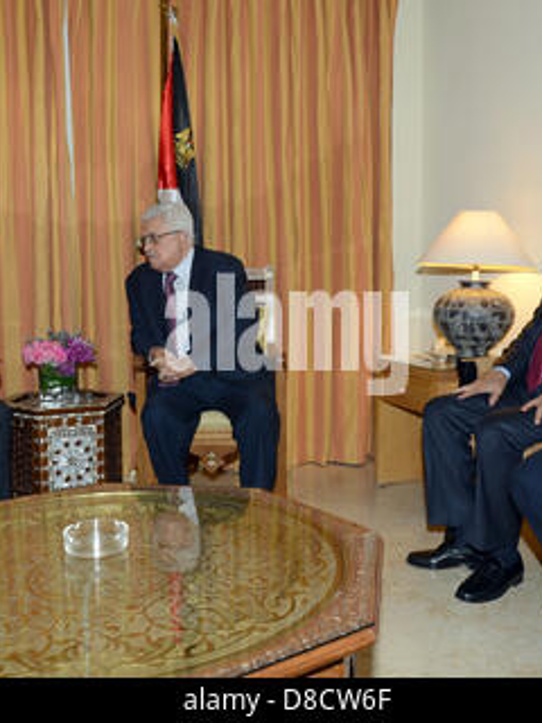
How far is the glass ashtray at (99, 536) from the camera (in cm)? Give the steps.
Endpoints: (62, 538), (129, 538)
Physical span ≈ 16.2 cm
Apparent span = 129 − 62 = 67 px
Focal length ≈ 810 px
Depth = focal length × physical span ÷ apparent span = 810 × 16.2 ÷ 67 = 195.9 cm
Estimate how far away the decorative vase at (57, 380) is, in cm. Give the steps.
Endpoints: (38, 381), (77, 381)
Physical span ≈ 16.6 cm
Apparent span = 77 − 38 = 39 px
Depth = focal length × physical span ÷ apparent span = 810 × 16.6 ÷ 39 = 344.8 cm
